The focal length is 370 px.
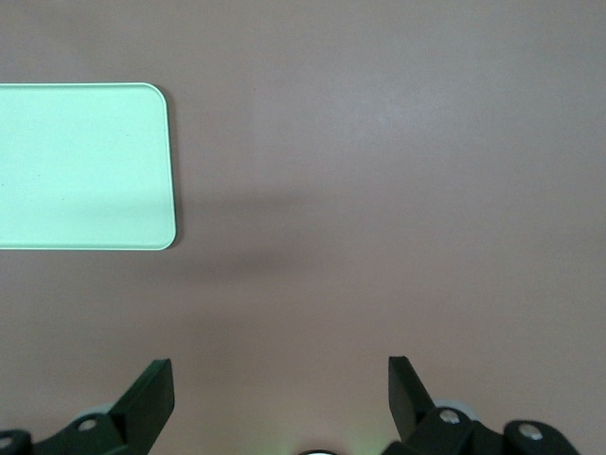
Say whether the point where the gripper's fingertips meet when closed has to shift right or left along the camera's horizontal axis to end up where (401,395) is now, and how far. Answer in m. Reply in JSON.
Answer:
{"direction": "right", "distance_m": 0.045}

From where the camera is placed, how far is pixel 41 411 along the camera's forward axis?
0.696 metres

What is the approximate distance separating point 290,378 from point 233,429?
15.6 centimetres

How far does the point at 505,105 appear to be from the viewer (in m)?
0.553

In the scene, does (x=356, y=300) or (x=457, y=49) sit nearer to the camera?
(x=457, y=49)

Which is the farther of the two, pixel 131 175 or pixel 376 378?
pixel 376 378

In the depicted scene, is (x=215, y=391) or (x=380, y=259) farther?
(x=215, y=391)

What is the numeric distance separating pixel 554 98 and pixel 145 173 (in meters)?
0.646

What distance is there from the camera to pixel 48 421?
70.0 centimetres

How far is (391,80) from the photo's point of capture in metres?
0.552

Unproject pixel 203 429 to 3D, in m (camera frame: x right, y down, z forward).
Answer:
(-0.194, 0.381, 0.690)

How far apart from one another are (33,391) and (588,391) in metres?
1.018

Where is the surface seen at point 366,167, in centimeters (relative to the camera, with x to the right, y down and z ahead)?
(9.7, -9.8, 58.0)

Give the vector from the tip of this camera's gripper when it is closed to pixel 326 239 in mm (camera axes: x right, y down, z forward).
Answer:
(45, -43, 443)

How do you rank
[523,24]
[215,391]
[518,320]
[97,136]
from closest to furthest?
[523,24], [97,136], [518,320], [215,391]

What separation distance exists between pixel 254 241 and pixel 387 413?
0.400 meters

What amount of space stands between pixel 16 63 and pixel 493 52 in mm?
729

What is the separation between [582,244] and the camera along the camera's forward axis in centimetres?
59.2

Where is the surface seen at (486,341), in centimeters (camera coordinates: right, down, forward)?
(31.5, 19.6, 63.4)

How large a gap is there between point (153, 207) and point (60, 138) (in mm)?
181

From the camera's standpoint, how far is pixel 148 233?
61.3 centimetres

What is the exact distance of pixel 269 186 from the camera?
0.592 m

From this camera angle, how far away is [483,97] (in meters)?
0.552

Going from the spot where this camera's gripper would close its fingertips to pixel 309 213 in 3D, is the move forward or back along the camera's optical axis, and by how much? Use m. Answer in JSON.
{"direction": "forward", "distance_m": 0.436}

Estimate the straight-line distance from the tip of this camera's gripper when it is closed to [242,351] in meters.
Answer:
0.525

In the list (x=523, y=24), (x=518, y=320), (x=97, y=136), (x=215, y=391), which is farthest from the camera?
(x=215, y=391)

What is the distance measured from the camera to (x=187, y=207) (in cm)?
60.4
